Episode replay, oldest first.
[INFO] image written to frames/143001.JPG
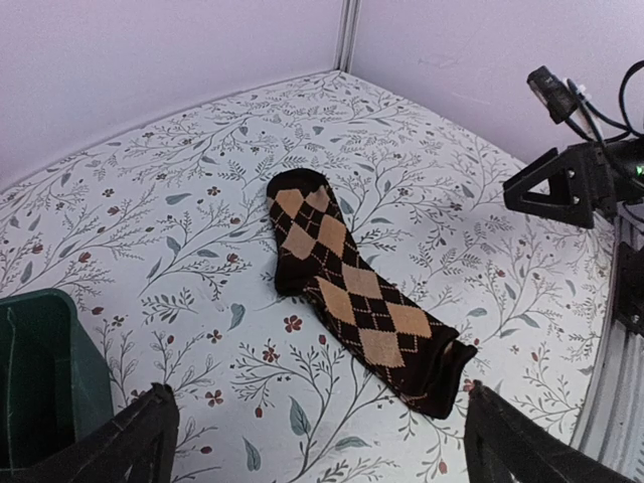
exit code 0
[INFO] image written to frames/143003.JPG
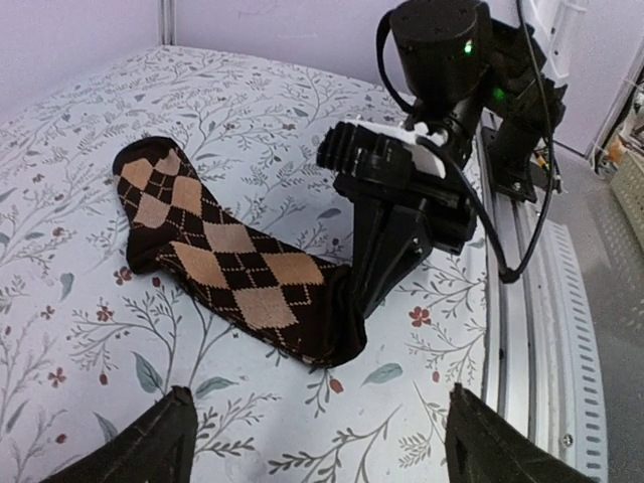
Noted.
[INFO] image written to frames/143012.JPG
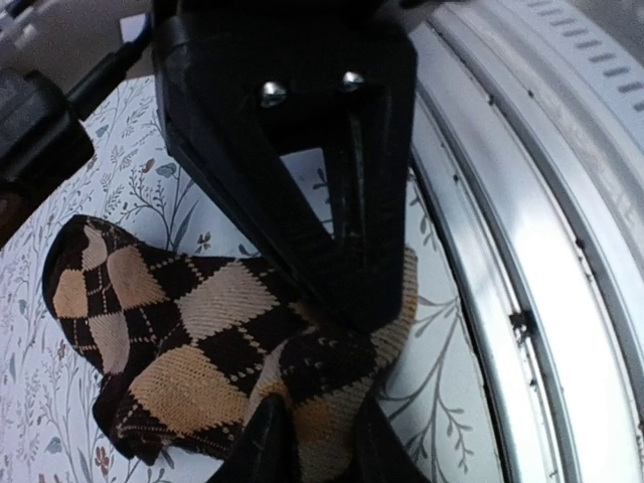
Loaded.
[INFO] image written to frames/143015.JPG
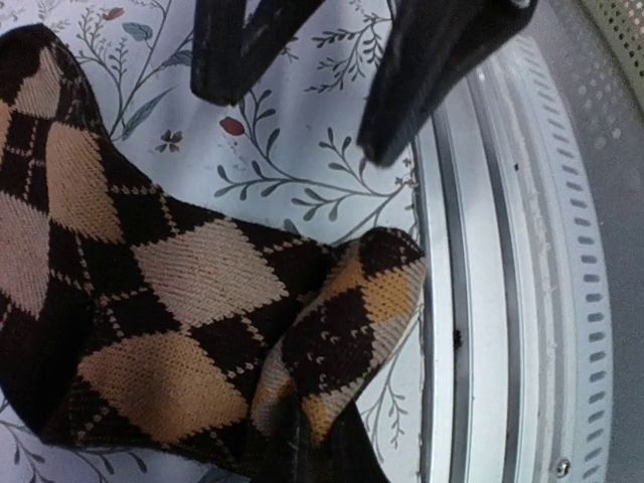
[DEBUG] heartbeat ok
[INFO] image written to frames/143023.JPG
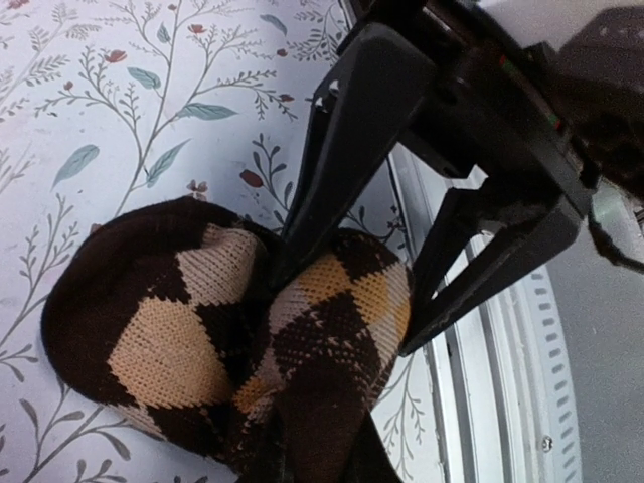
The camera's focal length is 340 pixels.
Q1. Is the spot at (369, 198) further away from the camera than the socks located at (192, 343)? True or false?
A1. True

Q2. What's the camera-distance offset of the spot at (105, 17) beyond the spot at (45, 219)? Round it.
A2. About 2 inches

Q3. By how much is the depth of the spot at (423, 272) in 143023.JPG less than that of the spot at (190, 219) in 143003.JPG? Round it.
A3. 6 inches

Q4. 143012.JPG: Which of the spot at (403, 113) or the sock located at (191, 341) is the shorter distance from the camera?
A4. The spot at (403, 113)

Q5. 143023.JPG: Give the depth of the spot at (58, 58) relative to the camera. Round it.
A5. About 5 inches

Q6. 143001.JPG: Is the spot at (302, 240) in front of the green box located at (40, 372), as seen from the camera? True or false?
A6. False

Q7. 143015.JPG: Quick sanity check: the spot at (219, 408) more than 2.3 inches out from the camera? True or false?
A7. True

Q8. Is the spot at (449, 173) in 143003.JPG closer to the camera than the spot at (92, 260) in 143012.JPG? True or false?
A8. False

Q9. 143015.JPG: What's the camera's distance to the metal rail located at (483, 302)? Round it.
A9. About 5 inches

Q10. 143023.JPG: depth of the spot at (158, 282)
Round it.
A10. About 4 inches

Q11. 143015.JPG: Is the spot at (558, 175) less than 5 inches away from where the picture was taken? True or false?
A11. False

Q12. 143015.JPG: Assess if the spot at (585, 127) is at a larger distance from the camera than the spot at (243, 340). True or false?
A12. True

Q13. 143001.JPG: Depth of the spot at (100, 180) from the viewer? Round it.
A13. About 16 inches

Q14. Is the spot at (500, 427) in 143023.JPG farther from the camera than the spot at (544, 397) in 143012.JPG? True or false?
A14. True

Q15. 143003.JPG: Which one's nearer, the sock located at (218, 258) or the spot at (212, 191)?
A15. The sock located at (218, 258)

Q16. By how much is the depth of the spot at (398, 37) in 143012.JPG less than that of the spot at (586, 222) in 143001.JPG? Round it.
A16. 5 inches

